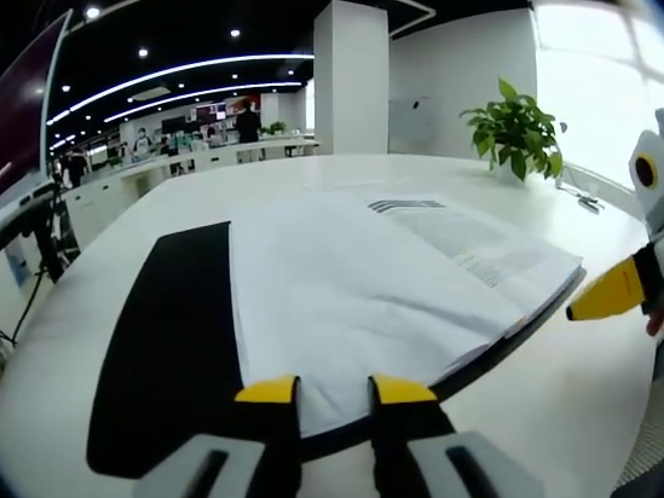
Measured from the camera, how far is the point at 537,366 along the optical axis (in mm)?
110

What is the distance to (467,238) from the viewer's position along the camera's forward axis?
250 millimetres

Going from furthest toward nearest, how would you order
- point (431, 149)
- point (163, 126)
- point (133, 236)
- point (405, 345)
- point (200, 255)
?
1. point (163, 126)
2. point (431, 149)
3. point (133, 236)
4. point (200, 255)
5. point (405, 345)

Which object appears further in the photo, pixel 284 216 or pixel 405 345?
pixel 284 216

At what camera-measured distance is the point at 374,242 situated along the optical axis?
0.251 m

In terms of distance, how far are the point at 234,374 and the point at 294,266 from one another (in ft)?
0.373

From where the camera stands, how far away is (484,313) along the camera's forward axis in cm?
14.9

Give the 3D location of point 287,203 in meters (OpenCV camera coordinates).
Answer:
(-0.069, -0.071, 0.386)

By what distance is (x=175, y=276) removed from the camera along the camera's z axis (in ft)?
0.706

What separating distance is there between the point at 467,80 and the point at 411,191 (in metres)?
2.919

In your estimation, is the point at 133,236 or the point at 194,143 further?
the point at 194,143

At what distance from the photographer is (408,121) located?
3141mm

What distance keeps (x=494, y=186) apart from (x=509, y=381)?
650 millimetres

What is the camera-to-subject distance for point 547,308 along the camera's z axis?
15.7 centimetres

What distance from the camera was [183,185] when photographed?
67.1 centimetres

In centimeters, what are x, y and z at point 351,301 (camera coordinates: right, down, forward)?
(1.4, 3.7, 17.5)

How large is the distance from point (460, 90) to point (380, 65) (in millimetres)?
989

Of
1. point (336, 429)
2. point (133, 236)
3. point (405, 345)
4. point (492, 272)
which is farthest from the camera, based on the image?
point (133, 236)

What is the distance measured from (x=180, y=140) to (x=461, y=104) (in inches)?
209.79

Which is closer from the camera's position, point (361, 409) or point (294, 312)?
point (361, 409)

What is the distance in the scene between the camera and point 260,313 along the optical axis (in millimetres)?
168

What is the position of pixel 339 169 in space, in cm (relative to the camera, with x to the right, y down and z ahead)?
(2.0, -22.8, 70.8)

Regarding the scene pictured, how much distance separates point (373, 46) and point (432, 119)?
3.999ft
